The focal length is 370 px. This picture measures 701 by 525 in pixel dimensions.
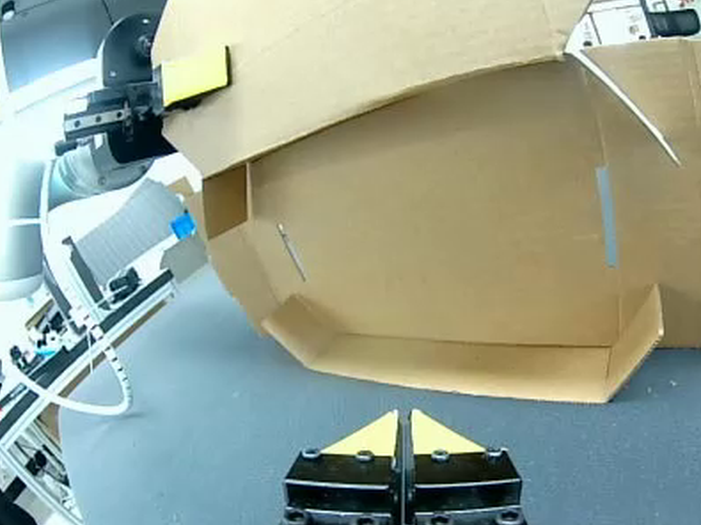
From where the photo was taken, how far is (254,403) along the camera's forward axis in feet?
0.783

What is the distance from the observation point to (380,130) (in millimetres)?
169

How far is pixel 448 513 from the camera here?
6.3 centimetres

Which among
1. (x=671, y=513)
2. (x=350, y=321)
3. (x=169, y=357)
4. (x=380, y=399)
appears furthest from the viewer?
(x=169, y=357)

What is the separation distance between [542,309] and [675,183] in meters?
0.090

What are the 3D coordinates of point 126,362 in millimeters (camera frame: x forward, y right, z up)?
(455, -327, -135)

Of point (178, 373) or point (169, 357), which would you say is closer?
point (178, 373)

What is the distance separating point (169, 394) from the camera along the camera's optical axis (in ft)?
1.009

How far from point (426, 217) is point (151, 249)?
116.18 inches

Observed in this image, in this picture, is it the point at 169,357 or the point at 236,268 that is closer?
the point at 236,268

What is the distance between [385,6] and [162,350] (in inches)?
18.00

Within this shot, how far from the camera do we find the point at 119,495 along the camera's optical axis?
0.640ft

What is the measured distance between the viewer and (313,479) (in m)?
0.075

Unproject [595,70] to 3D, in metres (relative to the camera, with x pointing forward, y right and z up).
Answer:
(0.096, 0.080, 0.069)

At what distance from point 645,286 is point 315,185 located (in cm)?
17.8

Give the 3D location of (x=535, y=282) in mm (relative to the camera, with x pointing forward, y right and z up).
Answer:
(161, 86, -9)

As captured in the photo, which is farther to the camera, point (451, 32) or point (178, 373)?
point (178, 373)

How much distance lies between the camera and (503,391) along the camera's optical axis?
0.519 ft

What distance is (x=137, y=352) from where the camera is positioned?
473mm

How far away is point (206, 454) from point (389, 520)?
185 millimetres

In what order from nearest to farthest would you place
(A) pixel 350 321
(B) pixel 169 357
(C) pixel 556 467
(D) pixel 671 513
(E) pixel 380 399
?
(D) pixel 671 513, (C) pixel 556 467, (E) pixel 380 399, (A) pixel 350 321, (B) pixel 169 357

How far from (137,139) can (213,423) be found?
0.203 m

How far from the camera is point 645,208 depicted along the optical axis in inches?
4.37
